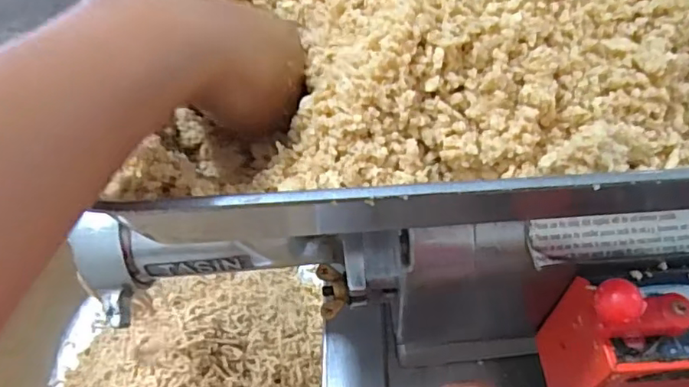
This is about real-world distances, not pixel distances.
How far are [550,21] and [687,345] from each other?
0.620 ft

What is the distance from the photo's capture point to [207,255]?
1.243ft

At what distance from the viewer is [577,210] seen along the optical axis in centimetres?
32.5

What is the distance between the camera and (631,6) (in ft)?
0.792

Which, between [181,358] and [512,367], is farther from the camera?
[181,358]

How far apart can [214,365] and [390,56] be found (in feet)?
1.694

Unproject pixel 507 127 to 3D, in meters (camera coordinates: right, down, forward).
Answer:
(0.068, -0.028, 0.228)

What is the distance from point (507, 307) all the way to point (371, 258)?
0.235 metres

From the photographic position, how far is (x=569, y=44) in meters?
0.238

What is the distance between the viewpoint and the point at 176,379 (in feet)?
2.084

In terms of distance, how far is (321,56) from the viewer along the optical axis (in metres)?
0.263

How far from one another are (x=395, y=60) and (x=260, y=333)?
1.828 ft

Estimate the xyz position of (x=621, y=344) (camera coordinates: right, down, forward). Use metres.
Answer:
(0.148, 0.081, 0.291)

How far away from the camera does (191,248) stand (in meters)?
0.374

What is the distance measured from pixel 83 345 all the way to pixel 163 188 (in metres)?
0.713

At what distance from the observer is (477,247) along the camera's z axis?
30.6 centimetres

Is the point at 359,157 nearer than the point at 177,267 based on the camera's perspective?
Yes

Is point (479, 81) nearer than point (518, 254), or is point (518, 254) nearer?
point (479, 81)

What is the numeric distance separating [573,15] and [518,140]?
0.212 ft

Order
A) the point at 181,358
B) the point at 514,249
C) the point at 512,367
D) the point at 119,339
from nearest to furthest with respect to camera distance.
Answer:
1. the point at 514,249
2. the point at 512,367
3. the point at 181,358
4. the point at 119,339

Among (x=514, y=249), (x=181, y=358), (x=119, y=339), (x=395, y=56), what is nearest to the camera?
(x=395, y=56)

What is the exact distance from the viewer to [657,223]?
0.305 metres

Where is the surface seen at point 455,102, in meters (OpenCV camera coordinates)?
(0.048, -0.039, 0.237)
